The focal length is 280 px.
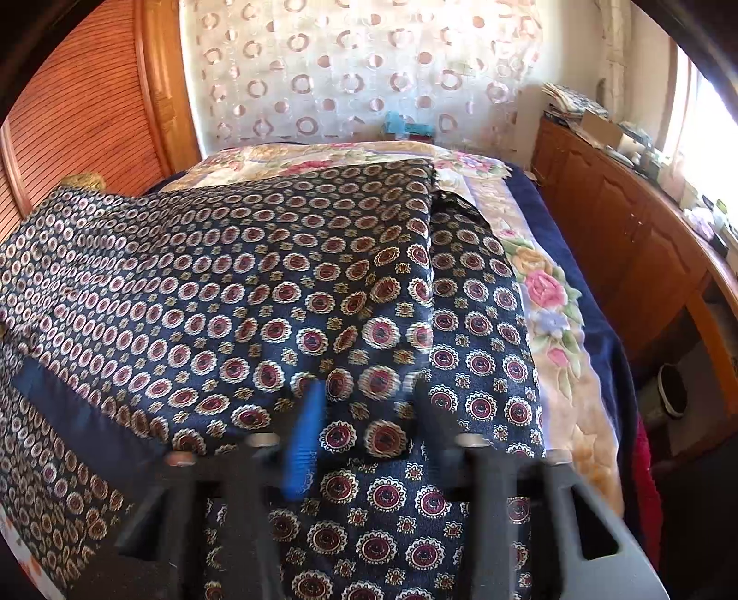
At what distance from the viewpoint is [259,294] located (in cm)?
15.5

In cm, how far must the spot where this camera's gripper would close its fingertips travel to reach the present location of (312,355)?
3.3

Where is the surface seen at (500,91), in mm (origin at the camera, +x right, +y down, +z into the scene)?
(787, -1326, 1170)

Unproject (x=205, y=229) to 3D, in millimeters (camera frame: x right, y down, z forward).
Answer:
(-132, -68, 196)

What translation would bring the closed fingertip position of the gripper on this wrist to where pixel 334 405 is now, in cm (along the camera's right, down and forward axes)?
(-1.5, 0.0, -1.8)

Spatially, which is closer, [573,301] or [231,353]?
[231,353]

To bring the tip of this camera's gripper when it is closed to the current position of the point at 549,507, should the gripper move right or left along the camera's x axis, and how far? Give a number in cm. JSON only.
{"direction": "right", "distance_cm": 4.4}

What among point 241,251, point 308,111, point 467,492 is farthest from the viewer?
point 308,111

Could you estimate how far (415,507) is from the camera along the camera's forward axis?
0.319ft

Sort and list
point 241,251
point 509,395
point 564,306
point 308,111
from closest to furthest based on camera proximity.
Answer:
point 509,395, point 241,251, point 564,306, point 308,111

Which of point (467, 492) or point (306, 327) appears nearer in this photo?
point (467, 492)

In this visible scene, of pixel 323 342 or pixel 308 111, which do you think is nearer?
pixel 323 342

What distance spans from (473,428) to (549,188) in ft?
5.752

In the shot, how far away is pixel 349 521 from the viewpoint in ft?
0.307

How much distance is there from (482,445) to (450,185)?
0.918m

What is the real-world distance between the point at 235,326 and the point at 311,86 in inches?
73.84

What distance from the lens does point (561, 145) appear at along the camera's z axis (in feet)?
3.613

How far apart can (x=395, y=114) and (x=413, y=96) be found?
0.559 ft

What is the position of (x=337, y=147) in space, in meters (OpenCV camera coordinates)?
(-0.131, -0.697, 1.044)

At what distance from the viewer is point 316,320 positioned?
142 mm

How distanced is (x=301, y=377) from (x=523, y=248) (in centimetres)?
68.2

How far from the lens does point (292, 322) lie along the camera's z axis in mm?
142

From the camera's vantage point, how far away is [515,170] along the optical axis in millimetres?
971

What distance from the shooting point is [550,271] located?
0.576m

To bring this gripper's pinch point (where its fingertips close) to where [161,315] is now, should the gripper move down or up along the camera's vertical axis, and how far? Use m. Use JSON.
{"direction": "up", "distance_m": 0.036}

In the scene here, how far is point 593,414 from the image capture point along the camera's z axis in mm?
355

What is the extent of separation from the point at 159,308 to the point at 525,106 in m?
1.991
